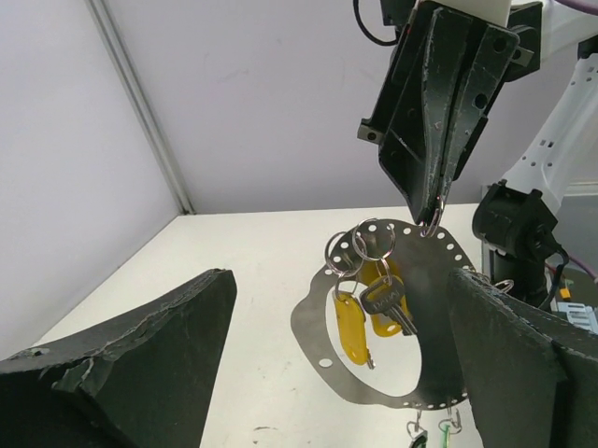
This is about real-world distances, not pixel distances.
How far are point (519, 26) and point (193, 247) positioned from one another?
0.683m

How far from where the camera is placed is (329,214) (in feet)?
2.697

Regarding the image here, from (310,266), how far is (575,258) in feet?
1.305

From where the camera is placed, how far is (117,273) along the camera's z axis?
2.699 ft

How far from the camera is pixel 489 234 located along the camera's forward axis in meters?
0.465

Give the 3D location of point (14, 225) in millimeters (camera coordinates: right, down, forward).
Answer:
(-454, 3, 694)

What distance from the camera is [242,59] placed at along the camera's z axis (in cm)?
81.4

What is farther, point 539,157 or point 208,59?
point 208,59

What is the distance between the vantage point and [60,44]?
2.546ft

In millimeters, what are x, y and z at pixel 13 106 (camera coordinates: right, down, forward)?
(-457, -189, 699)

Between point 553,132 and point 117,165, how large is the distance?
80.2 cm

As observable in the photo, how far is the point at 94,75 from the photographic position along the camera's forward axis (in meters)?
0.839

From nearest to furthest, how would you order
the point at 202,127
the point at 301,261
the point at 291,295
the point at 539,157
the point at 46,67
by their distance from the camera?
1. the point at 539,157
2. the point at 291,295
3. the point at 301,261
4. the point at 46,67
5. the point at 202,127

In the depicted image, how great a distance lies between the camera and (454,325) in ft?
0.438

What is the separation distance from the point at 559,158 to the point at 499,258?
0.447 feet

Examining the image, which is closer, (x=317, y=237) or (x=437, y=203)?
(x=437, y=203)

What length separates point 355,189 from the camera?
2.847 ft

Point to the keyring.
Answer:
(350, 329)
